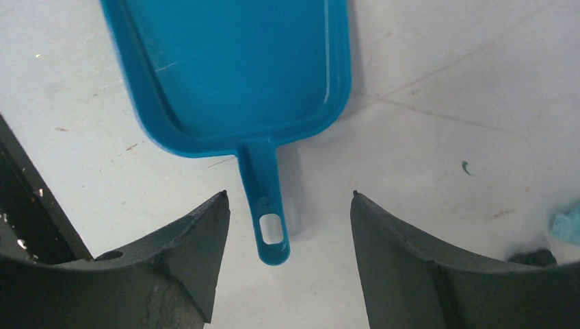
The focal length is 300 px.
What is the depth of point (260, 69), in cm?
17.1
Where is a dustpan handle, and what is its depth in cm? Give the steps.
Location: (256, 152)
Opposite edges: (254, 139), (272, 264)
Size in pixels = sqrt((272 - 254)^2 + (264 - 139)^2) = 126 px
Actual size: about 7.6 cm
Depth = focal length * actual size / size in pixels = 300 * 7.6 / 126 = 18.1 cm
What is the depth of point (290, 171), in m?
0.188
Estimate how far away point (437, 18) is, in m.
0.175
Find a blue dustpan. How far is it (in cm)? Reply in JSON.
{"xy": [236, 65], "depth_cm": 17.0}
